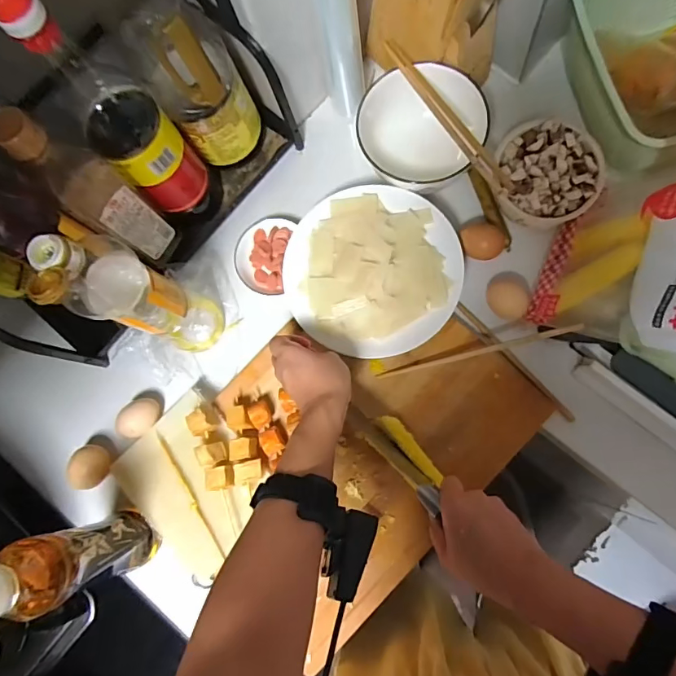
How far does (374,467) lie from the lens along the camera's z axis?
523 mm

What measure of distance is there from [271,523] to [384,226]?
0.35m

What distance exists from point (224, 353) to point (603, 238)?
478mm

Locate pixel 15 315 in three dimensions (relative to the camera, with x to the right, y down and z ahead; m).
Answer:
(-0.413, -0.024, 0.630)

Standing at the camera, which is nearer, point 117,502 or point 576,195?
point 576,195

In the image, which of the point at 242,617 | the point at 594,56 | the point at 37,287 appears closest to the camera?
the point at 242,617

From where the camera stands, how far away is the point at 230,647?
248mm

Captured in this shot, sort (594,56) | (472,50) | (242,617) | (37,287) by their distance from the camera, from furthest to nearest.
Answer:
1. (472,50)
2. (594,56)
3. (37,287)
4. (242,617)

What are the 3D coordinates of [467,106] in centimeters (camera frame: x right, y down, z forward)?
(16.0, -27.6, 56.5)

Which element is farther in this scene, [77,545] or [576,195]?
[576,195]

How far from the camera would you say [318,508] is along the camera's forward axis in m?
0.34

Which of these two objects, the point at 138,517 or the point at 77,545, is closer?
the point at 77,545

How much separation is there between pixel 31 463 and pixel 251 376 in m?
0.32

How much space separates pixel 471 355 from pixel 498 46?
39.4 cm

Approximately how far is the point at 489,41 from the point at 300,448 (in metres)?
0.53

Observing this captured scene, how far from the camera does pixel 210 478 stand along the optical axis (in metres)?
0.52

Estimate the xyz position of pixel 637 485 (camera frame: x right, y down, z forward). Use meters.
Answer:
(0.350, 0.174, 0.494)

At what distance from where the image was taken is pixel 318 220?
1.864 ft

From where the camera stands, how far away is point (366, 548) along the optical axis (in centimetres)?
36.4

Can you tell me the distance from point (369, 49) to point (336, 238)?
0.895 feet

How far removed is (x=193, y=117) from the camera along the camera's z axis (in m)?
0.54

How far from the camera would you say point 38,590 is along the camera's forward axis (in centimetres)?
41.3

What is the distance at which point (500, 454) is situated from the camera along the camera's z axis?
1.640ft
